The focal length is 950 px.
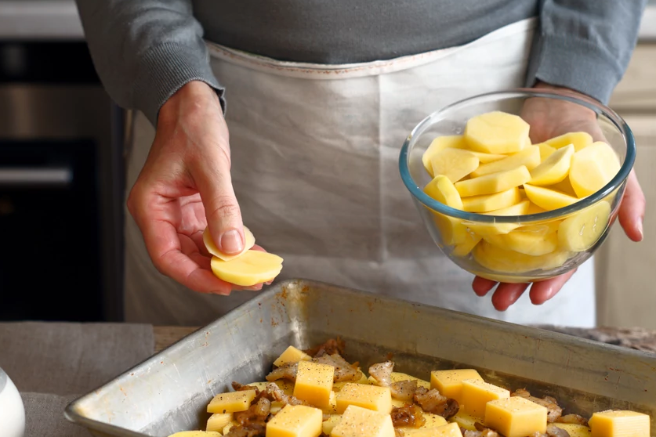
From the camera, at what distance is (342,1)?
120cm

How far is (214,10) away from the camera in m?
1.26

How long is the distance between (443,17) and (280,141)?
10.5 inches

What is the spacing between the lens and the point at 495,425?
89cm

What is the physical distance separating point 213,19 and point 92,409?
63 centimetres

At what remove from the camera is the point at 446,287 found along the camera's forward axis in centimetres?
129

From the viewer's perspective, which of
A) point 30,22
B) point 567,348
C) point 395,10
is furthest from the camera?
point 30,22

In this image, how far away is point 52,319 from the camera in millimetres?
2211

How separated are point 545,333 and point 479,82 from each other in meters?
0.44

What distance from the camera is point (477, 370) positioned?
99 centimetres

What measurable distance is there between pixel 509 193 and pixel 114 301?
1487mm

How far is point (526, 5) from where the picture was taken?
1.31 m

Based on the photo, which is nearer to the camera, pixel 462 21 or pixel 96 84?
pixel 462 21

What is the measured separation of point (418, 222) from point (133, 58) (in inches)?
17.1

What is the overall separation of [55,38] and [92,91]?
0.14 m

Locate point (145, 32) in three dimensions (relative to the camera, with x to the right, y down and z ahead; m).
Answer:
(-0.23, -0.23, 1.18)

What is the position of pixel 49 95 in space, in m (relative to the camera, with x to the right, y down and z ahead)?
(-0.62, -0.27, 2.09)

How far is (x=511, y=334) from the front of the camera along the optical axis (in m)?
0.98

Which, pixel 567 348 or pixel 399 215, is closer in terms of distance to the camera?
pixel 567 348

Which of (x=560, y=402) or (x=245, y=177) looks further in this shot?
(x=245, y=177)

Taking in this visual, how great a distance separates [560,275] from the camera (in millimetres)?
1029

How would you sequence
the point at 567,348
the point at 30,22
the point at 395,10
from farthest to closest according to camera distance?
the point at 30,22, the point at 395,10, the point at 567,348

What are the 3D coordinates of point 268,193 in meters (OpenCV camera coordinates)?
(-0.08, -0.03, 1.30)
